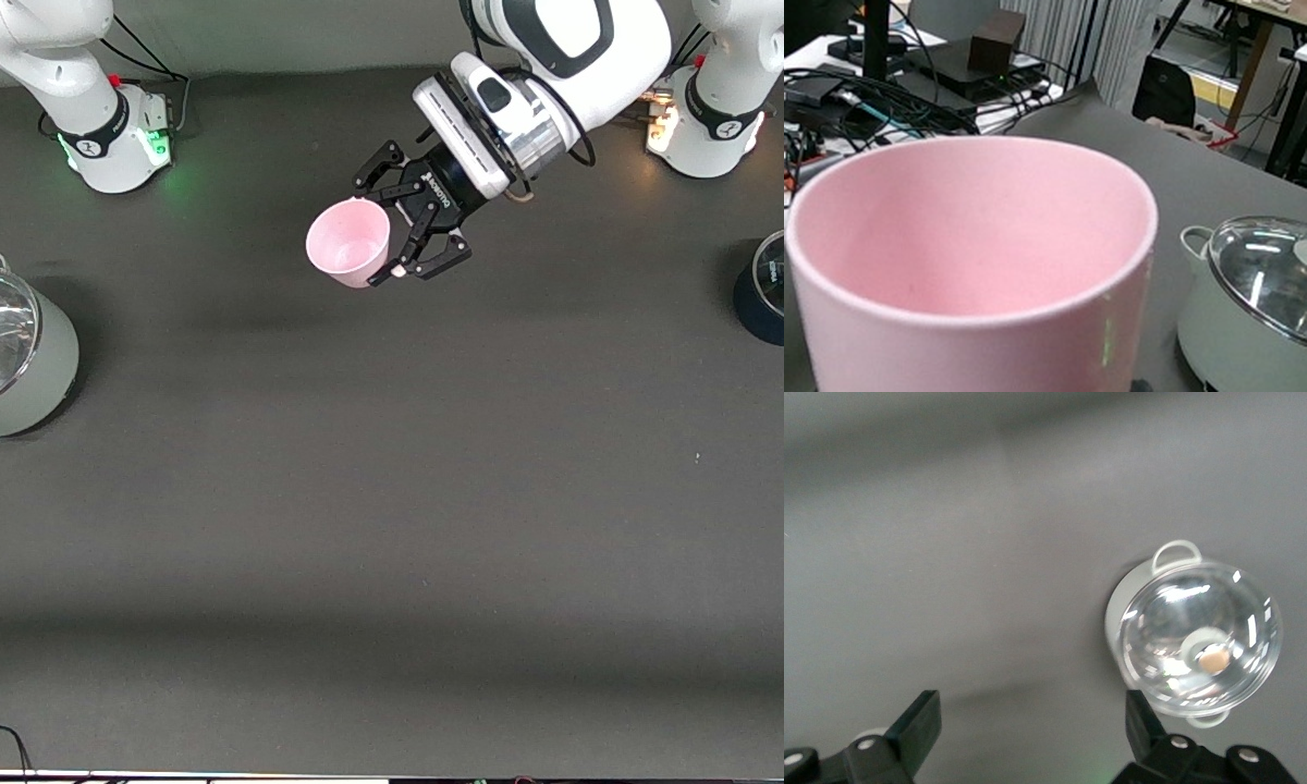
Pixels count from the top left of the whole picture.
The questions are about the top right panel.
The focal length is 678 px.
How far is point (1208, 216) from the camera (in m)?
1.089
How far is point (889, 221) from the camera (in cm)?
15.2
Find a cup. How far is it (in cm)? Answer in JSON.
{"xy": [969, 337], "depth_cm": 9.5}
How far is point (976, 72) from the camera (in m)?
1.323
